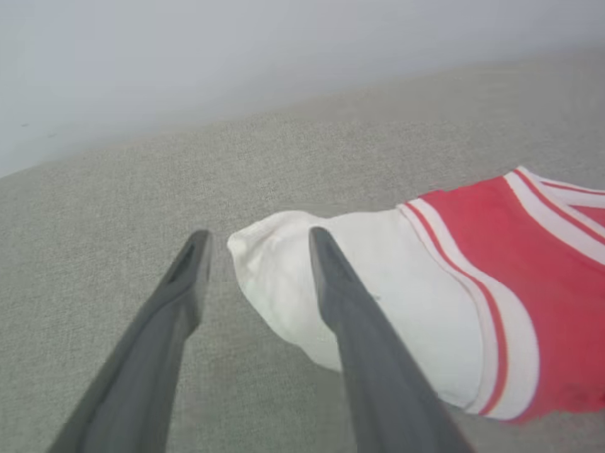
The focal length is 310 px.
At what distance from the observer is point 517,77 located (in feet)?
1.03

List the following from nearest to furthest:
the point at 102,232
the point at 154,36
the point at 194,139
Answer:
the point at 102,232
the point at 194,139
the point at 154,36

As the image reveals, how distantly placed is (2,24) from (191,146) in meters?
0.29

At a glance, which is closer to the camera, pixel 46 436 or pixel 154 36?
pixel 46 436

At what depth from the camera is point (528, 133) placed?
261 millimetres

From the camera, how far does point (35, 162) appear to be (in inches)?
18.25

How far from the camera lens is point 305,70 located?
45.7cm

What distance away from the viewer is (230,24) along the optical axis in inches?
14.86

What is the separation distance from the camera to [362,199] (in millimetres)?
229

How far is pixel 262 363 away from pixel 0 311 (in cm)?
18.9

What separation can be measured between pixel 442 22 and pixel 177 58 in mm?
382

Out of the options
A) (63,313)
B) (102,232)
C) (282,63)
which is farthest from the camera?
(282,63)

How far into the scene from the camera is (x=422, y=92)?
1.011ft

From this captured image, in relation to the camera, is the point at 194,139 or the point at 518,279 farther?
the point at 194,139

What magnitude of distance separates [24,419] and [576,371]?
0.29 m

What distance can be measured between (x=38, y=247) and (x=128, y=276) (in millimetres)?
90

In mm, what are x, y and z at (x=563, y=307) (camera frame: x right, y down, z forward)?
(139, 44, 173)

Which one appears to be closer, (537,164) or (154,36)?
(537,164)

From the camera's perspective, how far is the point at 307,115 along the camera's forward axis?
299 mm

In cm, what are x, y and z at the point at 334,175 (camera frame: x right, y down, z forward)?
(2.5, -4.0, 24.5)

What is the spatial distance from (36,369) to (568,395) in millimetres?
290

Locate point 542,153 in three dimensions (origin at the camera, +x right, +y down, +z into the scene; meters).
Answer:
(0.185, -0.057, 0.248)

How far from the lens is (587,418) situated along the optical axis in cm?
15.6
